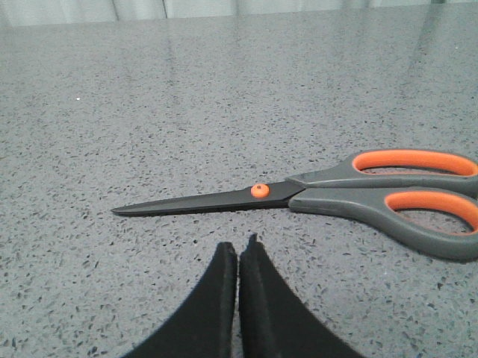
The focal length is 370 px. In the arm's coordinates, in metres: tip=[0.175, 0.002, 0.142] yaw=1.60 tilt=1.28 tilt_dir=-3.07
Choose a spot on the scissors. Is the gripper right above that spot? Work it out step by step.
Scissors: at (328, 195)
Going straight down, the gripper lands at: (248, 335)
Gap right in the image ~ 0.044 m
Gap up in the image ~ 0.072 m
Image right, in the arm's axes = (cos(yaw), sin(yaw)) = (cos(1.60), sin(1.60)) = (-0.029, 1.000)
Image up, in the arm's axes = (-sin(yaw), cos(yaw)) = (-1.000, -0.029)
Move = gap right * image right + gap up * image up = 0.044 * (-0.029, 1.000) + 0.072 * (-1.000, -0.029) = (-0.073, 0.042) m
Goal = tip + move = (0.175, 0.002) + (-0.073, 0.042) = (0.102, 0.044) m
Length of the move = sqrt((-0.073)**2 + 0.042**2) = 0.084 m
Lined up (within 0.02 m)? 0.084 >= 0.02, so no
